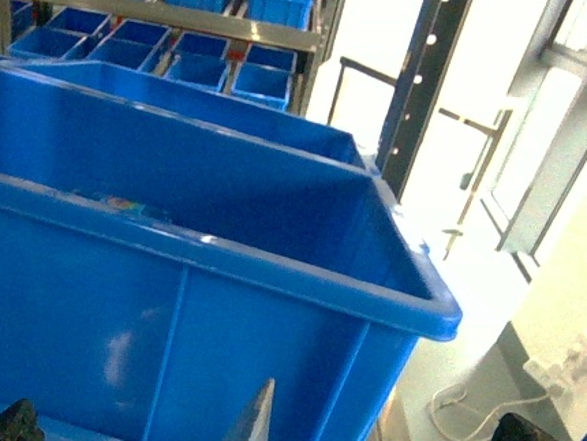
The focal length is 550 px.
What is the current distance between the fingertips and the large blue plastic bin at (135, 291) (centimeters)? 19.5 cm
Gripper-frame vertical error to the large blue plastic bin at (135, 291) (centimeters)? 7.2 cm down
